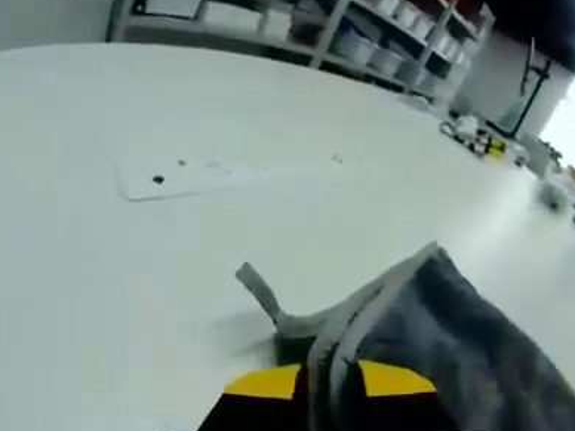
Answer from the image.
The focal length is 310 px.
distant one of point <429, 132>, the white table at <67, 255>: Point <429, 132>.
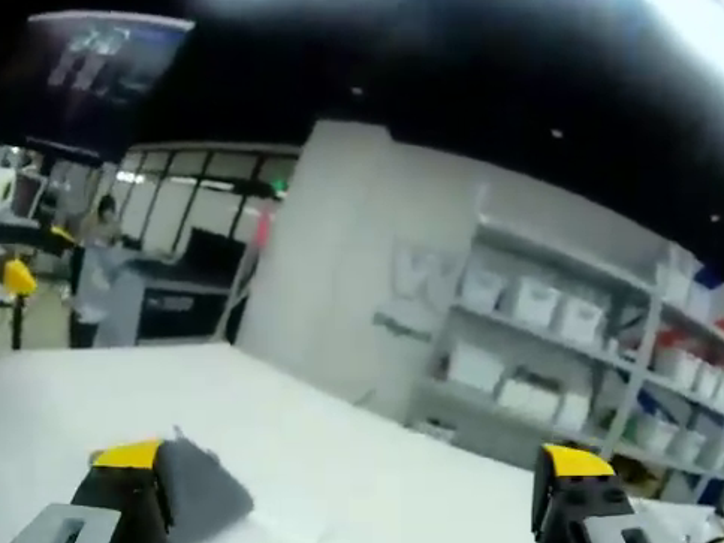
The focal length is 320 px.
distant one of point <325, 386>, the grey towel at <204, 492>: Point <325, 386>.
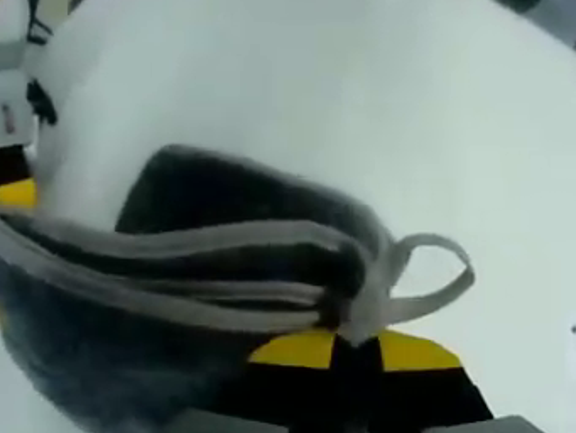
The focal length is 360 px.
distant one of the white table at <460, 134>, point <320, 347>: The white table at <460, 134>.
